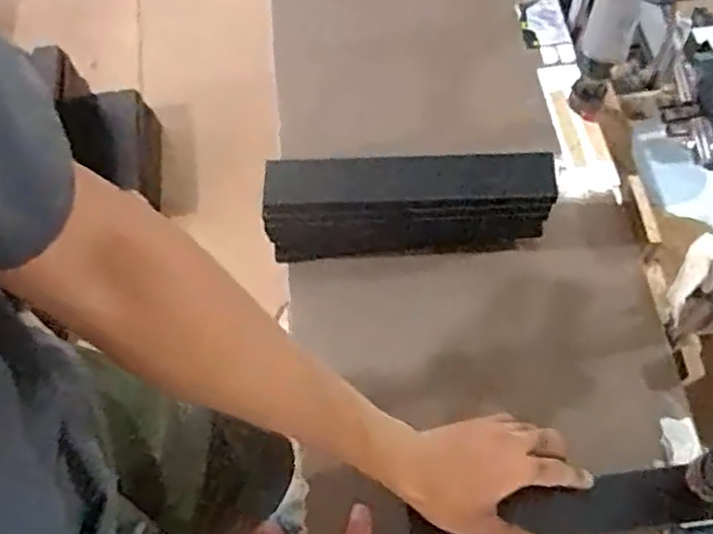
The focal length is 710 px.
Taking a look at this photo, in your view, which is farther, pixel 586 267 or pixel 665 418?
pixel 586 267

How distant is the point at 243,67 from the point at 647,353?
178.0 centimetres

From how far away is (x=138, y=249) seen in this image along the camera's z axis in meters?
0.461

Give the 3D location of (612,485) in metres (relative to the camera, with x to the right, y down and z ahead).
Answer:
(0.240, 0.205, 0.643)

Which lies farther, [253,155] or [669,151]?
[253,155]

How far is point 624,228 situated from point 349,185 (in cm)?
31.0

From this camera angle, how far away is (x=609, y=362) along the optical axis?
699mm

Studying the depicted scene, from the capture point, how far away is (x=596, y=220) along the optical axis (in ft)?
2.503

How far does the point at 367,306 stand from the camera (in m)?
0.770

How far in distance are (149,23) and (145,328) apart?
1998 millimetres

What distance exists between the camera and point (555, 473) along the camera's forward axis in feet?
1.974

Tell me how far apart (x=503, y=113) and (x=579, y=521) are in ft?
1.540

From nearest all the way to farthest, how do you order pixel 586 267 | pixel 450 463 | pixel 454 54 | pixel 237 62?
pixel 450 463
pixel 586 267
pixel 454 54
pixel 237 62

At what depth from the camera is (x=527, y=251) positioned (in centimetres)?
75.5

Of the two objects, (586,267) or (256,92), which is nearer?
(586,267)

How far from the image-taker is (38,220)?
377 millimetres

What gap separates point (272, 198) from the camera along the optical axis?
69.8 centimetres

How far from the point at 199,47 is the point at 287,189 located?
1.704m

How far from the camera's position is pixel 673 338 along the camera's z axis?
2.294ft

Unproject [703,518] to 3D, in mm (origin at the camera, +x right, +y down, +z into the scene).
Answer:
(307, 222, 603)

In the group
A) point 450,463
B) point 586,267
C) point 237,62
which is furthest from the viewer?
point 237,62

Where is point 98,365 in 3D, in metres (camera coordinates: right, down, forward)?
(-0.236, 0.091, 0.669)

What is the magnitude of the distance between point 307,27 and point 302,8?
42mm
